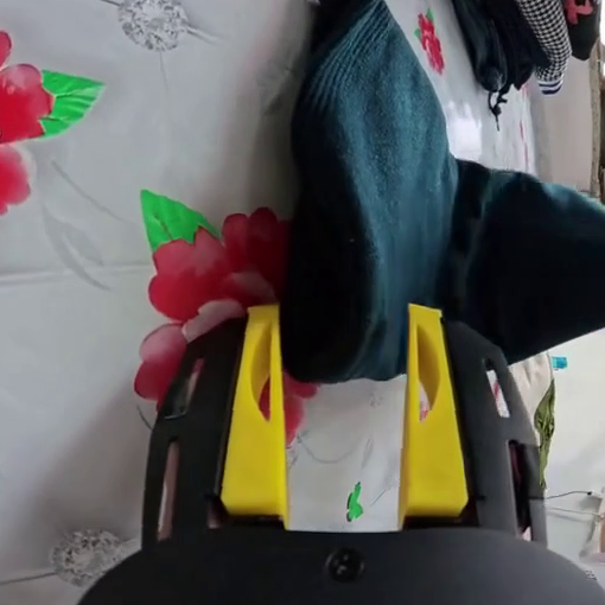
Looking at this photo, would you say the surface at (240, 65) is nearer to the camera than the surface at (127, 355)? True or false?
False
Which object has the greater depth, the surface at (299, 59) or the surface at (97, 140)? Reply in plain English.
Seen from the camera, of the surface at (299, 59) and the surface at (97, 140) the further one is the surface at (299, 59).
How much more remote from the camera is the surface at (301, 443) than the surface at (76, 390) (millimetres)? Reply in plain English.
The difference in camera distance, the surface at (301, 443) minus the surface at (76, 390), is 114 mm.
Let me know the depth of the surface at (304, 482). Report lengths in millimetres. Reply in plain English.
Measured from the camera, the surface at (304, 482) is 247 mm away.
